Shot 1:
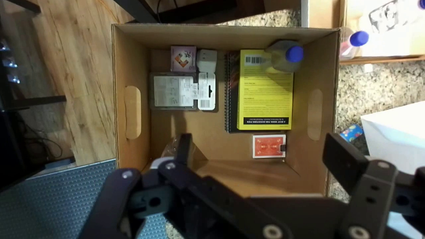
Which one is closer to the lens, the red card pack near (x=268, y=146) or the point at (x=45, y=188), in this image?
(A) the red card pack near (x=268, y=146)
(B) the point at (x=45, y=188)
A
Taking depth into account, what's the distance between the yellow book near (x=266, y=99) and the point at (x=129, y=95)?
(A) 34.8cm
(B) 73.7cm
A
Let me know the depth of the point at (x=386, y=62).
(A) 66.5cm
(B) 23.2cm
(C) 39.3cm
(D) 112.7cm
A
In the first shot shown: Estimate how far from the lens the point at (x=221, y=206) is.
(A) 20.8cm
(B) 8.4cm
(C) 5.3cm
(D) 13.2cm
B
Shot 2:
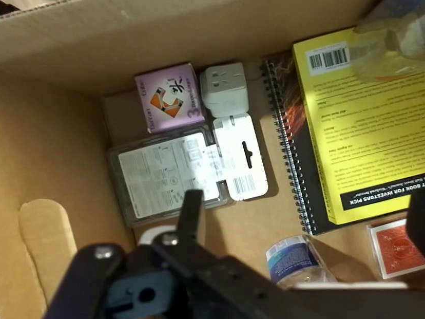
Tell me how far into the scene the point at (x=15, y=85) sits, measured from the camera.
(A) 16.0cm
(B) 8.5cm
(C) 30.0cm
C
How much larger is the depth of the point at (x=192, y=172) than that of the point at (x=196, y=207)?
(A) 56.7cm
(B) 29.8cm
B
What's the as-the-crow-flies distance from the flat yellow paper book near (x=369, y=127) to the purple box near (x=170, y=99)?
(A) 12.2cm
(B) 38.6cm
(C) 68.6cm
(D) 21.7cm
D
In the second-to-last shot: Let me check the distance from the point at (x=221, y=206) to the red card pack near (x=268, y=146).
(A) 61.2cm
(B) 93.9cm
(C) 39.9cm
A
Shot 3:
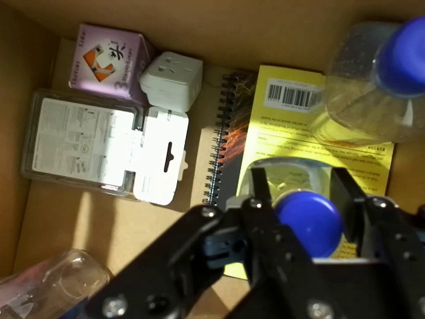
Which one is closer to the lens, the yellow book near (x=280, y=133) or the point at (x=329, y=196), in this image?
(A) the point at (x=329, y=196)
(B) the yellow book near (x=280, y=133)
A
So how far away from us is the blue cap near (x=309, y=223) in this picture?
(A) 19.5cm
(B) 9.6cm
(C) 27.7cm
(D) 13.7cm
D
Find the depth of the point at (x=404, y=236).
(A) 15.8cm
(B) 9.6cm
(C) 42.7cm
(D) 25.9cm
B
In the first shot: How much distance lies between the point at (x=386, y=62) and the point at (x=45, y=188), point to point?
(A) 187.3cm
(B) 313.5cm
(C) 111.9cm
A
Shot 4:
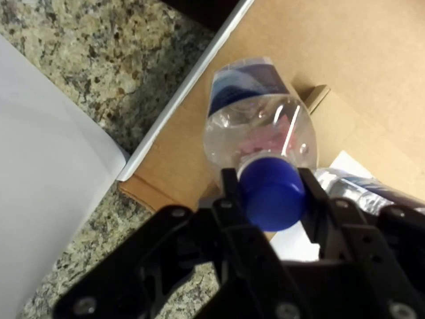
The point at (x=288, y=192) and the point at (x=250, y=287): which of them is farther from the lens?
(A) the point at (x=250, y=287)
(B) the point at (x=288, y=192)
B
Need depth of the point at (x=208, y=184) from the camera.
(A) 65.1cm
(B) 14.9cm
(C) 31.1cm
C
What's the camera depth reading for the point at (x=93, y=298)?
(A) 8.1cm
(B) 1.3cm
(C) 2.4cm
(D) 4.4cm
A
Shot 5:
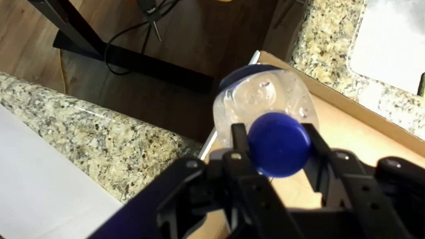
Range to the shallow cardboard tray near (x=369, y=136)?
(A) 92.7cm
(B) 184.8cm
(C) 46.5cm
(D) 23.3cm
C
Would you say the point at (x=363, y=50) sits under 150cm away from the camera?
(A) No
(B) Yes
B
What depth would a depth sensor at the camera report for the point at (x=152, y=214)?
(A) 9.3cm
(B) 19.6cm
A
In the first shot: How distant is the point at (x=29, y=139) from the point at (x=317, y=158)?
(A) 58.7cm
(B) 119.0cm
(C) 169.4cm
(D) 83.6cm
C
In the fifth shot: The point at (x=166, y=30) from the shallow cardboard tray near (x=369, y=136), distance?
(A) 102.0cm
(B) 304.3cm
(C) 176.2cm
A
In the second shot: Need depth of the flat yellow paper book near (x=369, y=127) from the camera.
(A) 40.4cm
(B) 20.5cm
A
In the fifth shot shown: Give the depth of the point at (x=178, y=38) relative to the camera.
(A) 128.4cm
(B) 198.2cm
A
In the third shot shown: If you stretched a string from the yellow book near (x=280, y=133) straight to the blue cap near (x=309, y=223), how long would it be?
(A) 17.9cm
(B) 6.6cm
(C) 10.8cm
A
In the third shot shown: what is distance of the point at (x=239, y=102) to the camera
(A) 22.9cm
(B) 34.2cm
B
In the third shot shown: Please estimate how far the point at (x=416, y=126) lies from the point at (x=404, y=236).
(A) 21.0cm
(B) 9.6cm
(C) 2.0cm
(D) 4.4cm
B
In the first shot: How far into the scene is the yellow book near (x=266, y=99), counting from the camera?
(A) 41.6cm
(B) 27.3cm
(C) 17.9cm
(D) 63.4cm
D
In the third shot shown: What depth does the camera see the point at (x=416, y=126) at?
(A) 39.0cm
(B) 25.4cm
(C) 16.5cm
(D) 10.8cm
C
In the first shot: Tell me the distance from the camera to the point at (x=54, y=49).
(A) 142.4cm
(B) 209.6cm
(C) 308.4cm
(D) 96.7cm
A
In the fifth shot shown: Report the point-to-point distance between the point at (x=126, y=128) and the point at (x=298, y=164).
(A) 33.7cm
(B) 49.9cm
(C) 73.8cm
A
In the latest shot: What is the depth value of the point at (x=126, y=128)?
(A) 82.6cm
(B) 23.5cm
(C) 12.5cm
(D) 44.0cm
D
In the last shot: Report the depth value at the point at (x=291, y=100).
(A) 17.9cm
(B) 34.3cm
A
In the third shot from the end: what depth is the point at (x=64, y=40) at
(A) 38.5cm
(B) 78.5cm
A
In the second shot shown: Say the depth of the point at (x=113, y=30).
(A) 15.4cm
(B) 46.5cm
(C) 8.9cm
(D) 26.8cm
D
